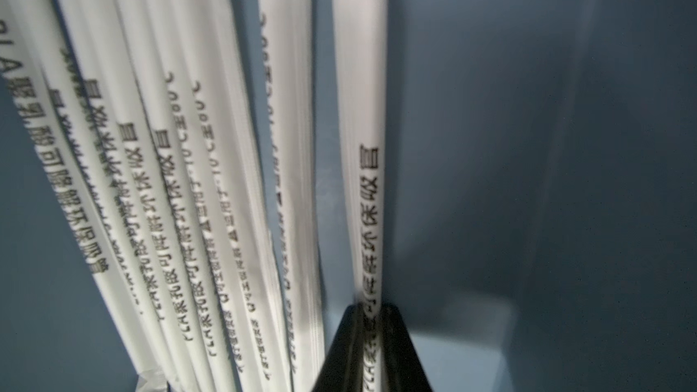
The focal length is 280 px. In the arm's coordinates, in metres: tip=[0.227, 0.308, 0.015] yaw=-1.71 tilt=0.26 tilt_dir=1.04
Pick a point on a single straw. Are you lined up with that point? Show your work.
Single straw: at (359, 84)
Where the gripper would land: (382, 317)
Offset right in the image ≈ -0.005 m
Offset up in the image ≈ 0.073 m
Image right, in the arm's axes = (cos(yaw), sin(yaw)) = (cos(-1.71), sin(-1.71)) = (-0.139, -0.990)
Image up, in the arm's axes = (-sin(yaw), cos(yaw)) = (0.990, -0.139)
Move = offset right · image right + offset up · image up = -0.005 · (-0.139, -0.990) + 0.073 · (0.990, -0.139) = (0.073, -0.005) m
New position = tip + move = (0.227, 0.308) + (0.073, -0.005) = (0.300, 0.303) m
Length of the move = √(0.073² + (-0.005)²) = 0.073 m
Lined up (within 0.02 m)? 0.073 ≥ 0.02, so no
